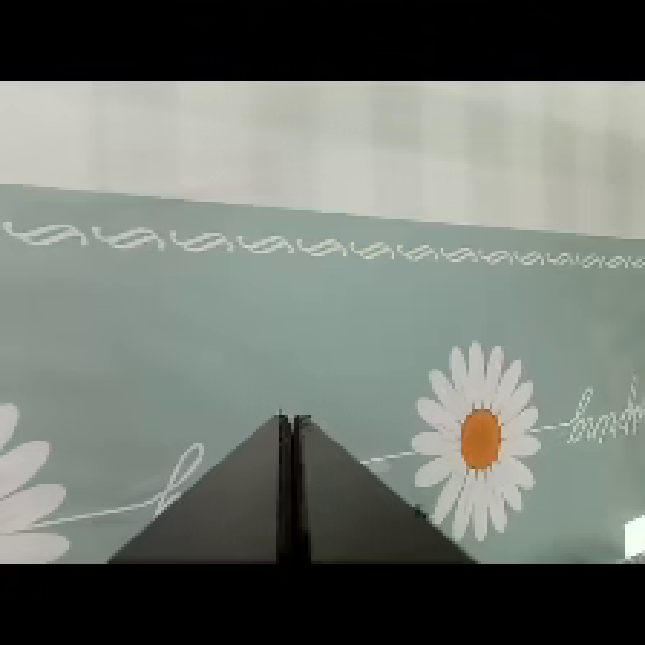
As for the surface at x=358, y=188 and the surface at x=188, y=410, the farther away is the surface at x=358, y=188.
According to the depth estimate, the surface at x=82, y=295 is 29 centimetres from the camera.
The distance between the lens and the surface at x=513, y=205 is 46 centimetres.
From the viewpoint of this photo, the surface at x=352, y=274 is 37 centimetres away.
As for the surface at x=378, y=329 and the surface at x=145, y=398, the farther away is the surface at x=378, y=329.
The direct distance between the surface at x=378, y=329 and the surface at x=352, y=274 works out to 3 centimetres.
